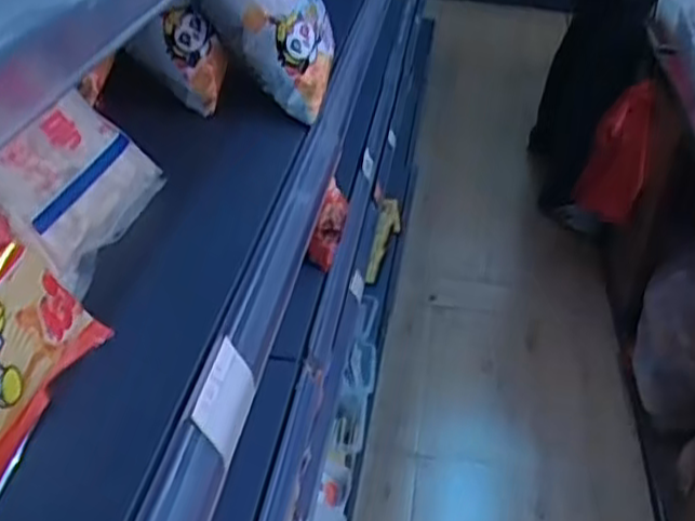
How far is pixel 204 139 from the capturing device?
75.2 centimetres

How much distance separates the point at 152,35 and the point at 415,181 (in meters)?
1.975

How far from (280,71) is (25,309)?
16.04 inches

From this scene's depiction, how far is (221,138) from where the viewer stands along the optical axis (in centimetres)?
75.7

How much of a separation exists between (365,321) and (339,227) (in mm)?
753

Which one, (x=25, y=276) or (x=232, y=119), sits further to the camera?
(x=232, y=119)

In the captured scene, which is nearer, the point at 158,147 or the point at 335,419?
the point at 158,147

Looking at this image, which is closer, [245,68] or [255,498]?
[245,68]

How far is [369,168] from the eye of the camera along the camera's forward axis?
142.7cm

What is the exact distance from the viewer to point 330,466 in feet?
5.082

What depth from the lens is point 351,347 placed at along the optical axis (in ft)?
5.646

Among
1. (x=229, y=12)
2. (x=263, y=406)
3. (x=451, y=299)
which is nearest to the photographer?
(x=229, y=12)

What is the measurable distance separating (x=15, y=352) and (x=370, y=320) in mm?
1505

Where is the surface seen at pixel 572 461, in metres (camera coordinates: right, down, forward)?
(0.489, 0.436, 1.709)

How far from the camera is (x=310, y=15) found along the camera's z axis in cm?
75.2

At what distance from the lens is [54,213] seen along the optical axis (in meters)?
0.515

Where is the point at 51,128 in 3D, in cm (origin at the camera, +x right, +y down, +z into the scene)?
(-20.0, -8.9, 53.4)

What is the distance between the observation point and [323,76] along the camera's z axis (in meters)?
0.744

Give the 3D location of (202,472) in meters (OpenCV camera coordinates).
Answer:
(-0.079, 0.115, 0.430)

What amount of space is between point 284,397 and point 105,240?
46.9cm

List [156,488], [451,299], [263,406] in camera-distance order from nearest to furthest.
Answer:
[156,488] < [263,406] < [451,299]

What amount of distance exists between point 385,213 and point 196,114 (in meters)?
1.724

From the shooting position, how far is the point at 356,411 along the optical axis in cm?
166.7
